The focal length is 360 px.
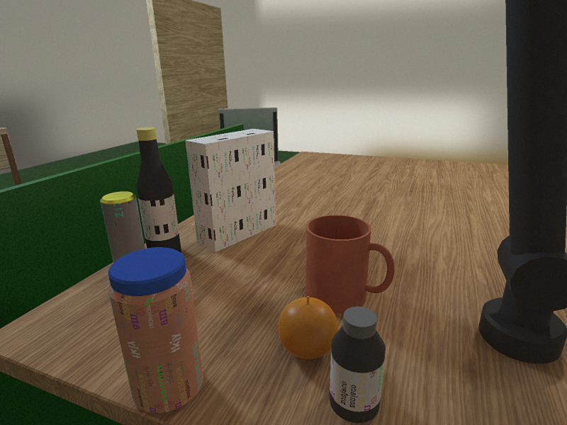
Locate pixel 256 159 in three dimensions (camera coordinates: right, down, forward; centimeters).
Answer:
(-5.3, -10.4, 70.7)

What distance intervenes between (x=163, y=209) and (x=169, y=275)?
0.333 meters

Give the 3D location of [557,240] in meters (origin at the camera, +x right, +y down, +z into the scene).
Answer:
(0.283, 0.029, 0.377)

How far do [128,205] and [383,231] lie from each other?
1.608 feet

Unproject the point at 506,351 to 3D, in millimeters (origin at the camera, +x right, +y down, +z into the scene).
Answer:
(257, 161, 421)

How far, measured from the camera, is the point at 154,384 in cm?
34.4

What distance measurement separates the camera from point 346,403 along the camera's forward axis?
0.344m

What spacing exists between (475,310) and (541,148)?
9.95 inches

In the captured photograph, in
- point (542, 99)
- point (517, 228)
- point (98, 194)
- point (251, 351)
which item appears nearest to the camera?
point (542, 99)

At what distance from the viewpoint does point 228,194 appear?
0.675 m

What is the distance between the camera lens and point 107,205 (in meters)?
0.563

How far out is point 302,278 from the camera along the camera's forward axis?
59.3cm

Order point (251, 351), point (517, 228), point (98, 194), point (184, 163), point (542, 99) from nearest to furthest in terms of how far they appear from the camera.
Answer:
point (542, 99), point (517, 228), point (251, 351), point (98, 194), point (184, 163)

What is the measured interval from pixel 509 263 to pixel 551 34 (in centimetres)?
23.2

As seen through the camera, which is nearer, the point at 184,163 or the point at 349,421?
the point at 349,421

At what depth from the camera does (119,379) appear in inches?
15.94

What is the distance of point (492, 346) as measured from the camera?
0.435 meters

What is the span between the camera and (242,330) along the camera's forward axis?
47.7 centimetres

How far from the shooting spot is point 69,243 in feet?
2.889

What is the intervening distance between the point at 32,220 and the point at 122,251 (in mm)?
349

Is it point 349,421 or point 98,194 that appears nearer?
point 349,421

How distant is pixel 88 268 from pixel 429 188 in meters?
0.940

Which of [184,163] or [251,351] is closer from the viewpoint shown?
[251,351]
